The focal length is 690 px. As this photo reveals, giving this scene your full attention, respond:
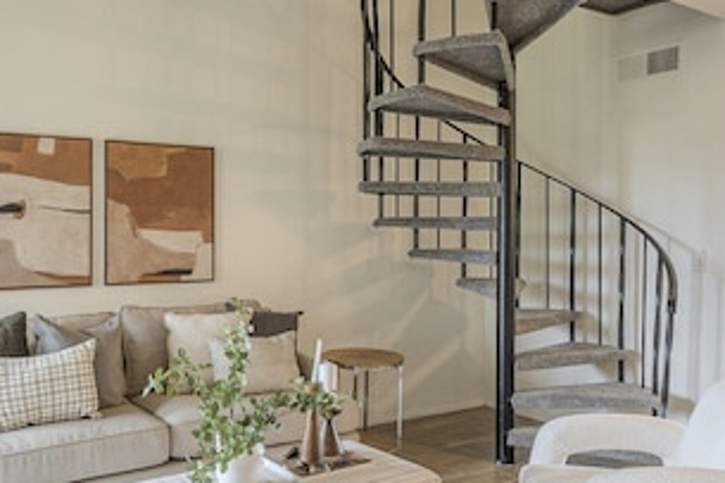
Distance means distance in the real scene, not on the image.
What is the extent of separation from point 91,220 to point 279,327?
118 cm

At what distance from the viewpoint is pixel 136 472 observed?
9.33 feet

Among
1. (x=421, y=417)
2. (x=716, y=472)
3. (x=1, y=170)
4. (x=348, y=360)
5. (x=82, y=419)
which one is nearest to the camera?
(x=716, y=472)

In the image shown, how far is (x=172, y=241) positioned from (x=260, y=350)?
881 millimetres

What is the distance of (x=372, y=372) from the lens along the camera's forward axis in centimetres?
465

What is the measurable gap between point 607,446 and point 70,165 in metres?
2.90

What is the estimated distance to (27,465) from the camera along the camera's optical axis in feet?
8.34

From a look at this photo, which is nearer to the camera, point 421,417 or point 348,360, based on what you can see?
point 348,360

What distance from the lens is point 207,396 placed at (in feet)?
6.83

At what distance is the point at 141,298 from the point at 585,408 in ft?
8.61

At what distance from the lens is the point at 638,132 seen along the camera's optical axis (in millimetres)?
4718

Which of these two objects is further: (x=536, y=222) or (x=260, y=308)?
(x=536, y=222)

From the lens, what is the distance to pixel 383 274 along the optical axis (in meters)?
4.82

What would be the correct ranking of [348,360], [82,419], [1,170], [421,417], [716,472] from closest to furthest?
1. [716,472]
2. [82,419]
3. [1,170]
4. [348,360]
5. [421,417]

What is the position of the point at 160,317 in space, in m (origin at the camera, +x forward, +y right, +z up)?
(3.62, -1.10, -0.41)

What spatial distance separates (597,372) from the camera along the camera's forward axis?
483 centimetres

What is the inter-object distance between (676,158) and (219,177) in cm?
286

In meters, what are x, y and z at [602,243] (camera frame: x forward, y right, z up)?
(4.93, 1.68, -0.03)

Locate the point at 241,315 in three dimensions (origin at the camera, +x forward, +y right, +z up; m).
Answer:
(2.23, -0.40, -0.25)

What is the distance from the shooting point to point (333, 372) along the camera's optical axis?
2459 mm

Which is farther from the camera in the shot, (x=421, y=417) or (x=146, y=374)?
(x=421, y=417)

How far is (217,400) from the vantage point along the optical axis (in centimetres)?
210

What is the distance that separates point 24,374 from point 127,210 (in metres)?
1.22
